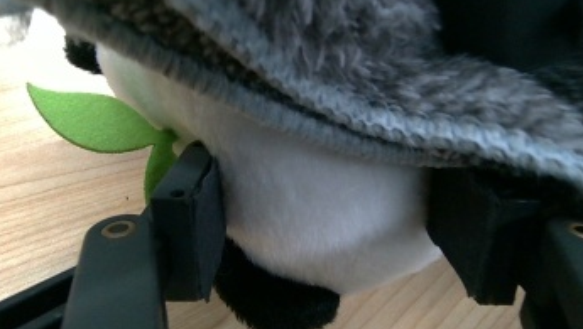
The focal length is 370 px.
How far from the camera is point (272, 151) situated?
0.097 m

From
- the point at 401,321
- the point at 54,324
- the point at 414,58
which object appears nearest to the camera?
the point at 54,324

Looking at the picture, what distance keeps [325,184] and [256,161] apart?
0.89 inches

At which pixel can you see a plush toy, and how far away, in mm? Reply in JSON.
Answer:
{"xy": [310, 199], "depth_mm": 102}

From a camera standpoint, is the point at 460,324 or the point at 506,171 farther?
the point at 460,324

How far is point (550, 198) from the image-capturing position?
0.072 m

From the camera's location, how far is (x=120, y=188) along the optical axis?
15.1 centimetres

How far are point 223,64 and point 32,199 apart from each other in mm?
109

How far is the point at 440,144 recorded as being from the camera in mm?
84

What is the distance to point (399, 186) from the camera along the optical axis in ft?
0.293

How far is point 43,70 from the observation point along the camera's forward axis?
0.176 m

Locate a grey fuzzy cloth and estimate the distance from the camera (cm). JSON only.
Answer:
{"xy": [310, 37], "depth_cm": 7.9}

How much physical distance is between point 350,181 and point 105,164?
11.1 cm

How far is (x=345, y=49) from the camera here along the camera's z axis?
3.29 inches

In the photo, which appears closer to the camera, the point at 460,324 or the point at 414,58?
the point at 414,58

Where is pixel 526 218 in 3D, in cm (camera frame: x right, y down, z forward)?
(4.6, 1.1, 7.2)

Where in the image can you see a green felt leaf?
[97, 120]

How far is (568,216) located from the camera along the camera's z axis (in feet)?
0.235

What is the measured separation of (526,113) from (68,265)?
0.147 meters

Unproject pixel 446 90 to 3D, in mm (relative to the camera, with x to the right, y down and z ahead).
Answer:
(37, -18, 88)
